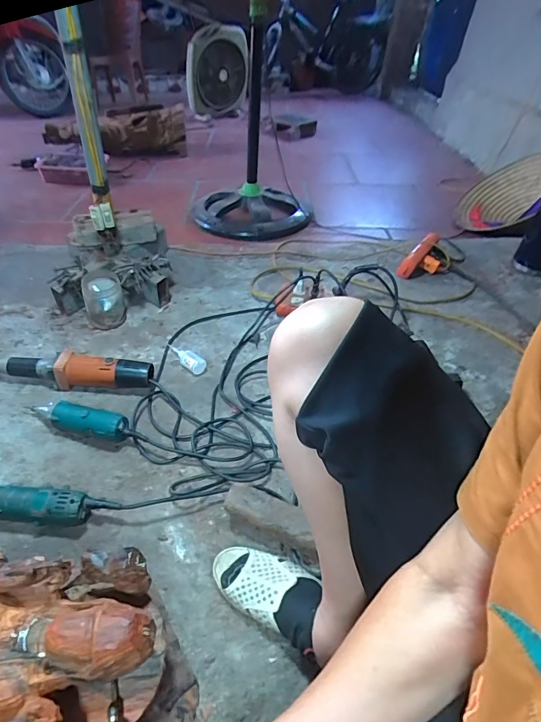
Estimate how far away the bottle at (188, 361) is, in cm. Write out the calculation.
Edge pixels: (171, 346), (204, 372)
True size ≈ 9.7 cm
Apparent size = √((204 − 171)² + (372 − 346)²) = 42 px
Focal length ≈ 410 px
Depth = focal length × true size / apparent size = 410 × 9.7 / 42 = 94.7 cm
